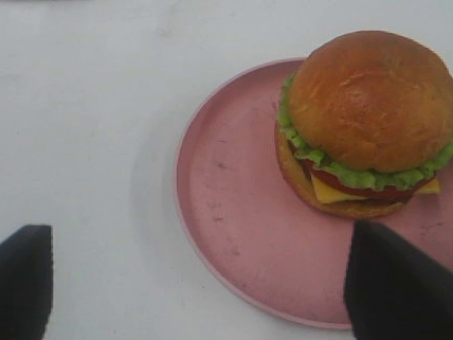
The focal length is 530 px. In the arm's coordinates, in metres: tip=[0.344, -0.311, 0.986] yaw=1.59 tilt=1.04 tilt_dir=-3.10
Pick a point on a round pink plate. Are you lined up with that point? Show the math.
Round pink plate: at (232, 197)
Where the gripper would land, going straight down: below the picture
Offset right in the picture ~ 0.020 m
Offset up in the picture ~ 0.147 m
Picture right, in the arm's axes = (cos(yaw), sin(yaw)) = (cos(1.59), sin(1.59)) = (-0.019, 1.000)
Picture up, in the arm's axes = (-sin(yaw), cos(yaw)) = (-1.000, -0.019)
Move = offset right * picture right + offset up * picture up = 0.020 * (-0.019, 1.000) + 0.147 * (-1.000, -0.019) = (-0.147, 0.017) m
Target = tip + move = (0.344, -0.311) + (-0.147, 0.017) = (0.197, -0.294) m
Distance to move = sqrt((-0.147)**2 + 0.017**2) = 0.148 m
Lined up (within 0.02 m)? 0.148 >= 0.02, so no
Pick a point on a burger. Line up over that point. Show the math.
Burger: at (369, 117)
Where the gripper would land, going straight down: below the picture
Offset right in the picture ~ 0.099 m
Offset up in the picture ~ 0.146 m
Picture right, in the arm's axes = (cos(yaw), sin(yaw)) = (cos(1.59), sin(1.59)) = (-0.019, 1.000)
Picture up, in the arm's axes = (-sin(yaw), cos(yaw)) = (-1.000, -0.019)
Move = offset right * picture right + offset up * picture up = 0.099 * (-0.019, 1.000) + 0.146 * (-1.000, -0.019) = (-0.148, 0.096) m
Target = tip + move = (0.344, -0.311) + (-0.148, 0.096) = (0.196, -0.215) m
Distance to move = sqrt((-0.148)**2 + 0.096**2) = 0.176 m
Already lined up (within 0.02 m)? 0.176 >= 0.02, so no
